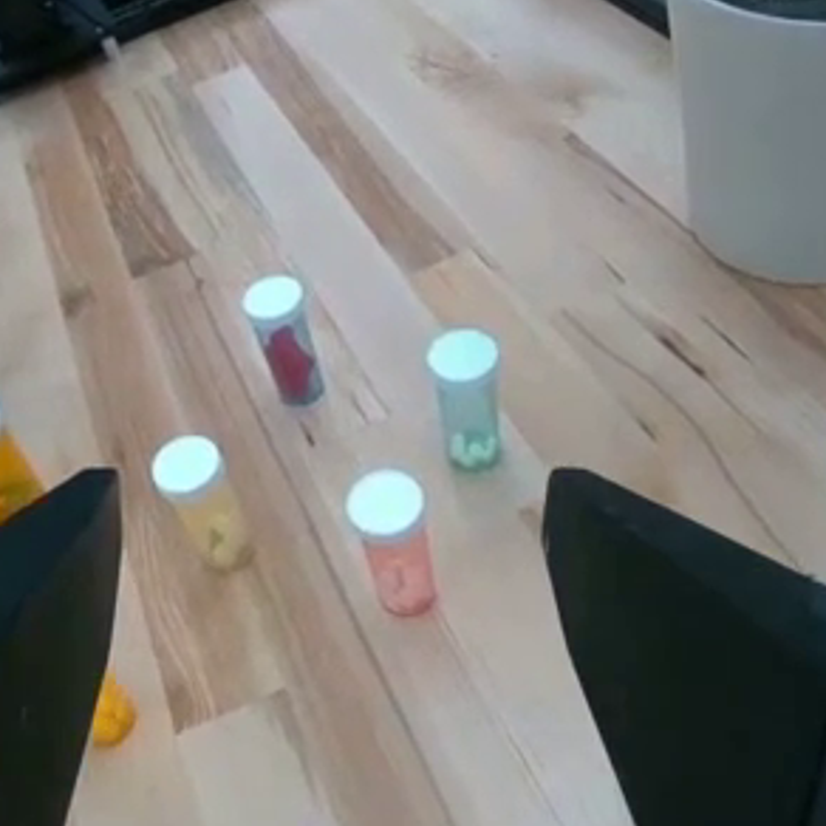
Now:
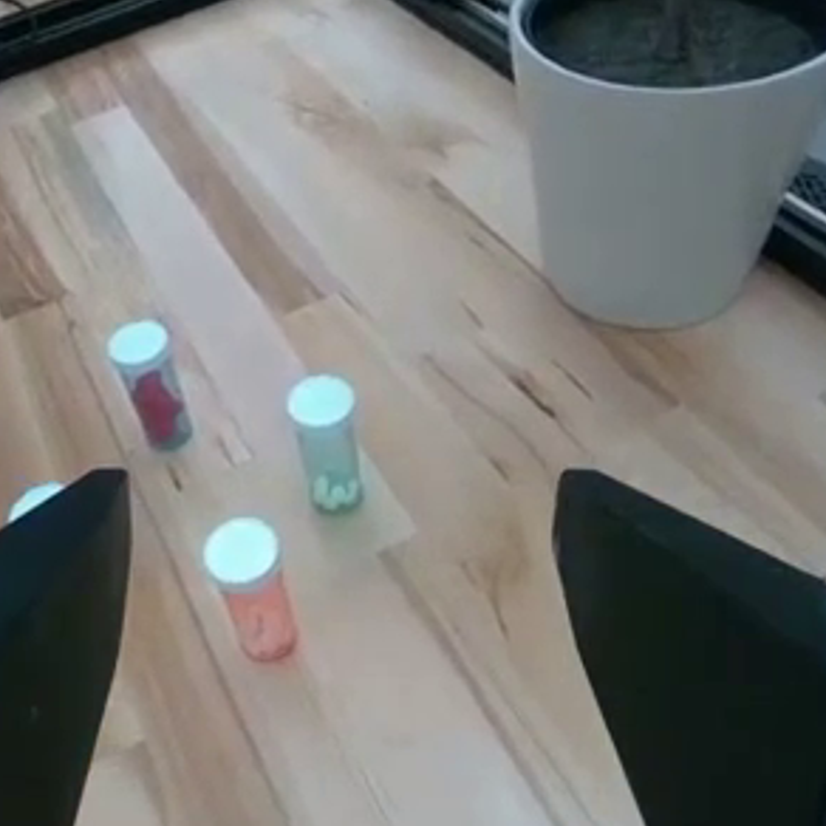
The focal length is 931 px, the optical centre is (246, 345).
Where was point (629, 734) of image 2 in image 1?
on the gripper
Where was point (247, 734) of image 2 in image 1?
[387, 686]
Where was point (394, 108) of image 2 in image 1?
[526, 60]
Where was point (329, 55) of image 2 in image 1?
[456, 7]
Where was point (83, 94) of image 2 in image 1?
[204, 55]
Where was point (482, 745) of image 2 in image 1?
hidden
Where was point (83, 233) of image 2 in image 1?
[209, 192]
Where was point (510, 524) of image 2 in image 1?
[658, 485]
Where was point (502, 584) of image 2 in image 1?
hidden
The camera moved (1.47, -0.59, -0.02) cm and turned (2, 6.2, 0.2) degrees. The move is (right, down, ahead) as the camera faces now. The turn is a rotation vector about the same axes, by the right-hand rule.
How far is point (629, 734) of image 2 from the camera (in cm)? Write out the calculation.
In image 1: it moves with the camera, so can't triangulate
Estimated depth ~ 8.9 cm
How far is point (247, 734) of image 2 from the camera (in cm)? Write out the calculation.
In image 1: (387, 686)
Lens distortion: small
Corrected for the turn = (387, 686) rotated by (-2, -6.2, -0.2) degrees = (288, 719)
Shift in x = 288 - 247 = 41 px
Pixels from centre = 288 - 246 = 42 px
Depth = (focal length * move right - pixels from centre * move ahead) / shift = (931 * 1.47 - 42 * (-0.02)) / 41 = (1368.57 - (-0.84)) / 41 = 1369.41 / 41 = 33.4 cm
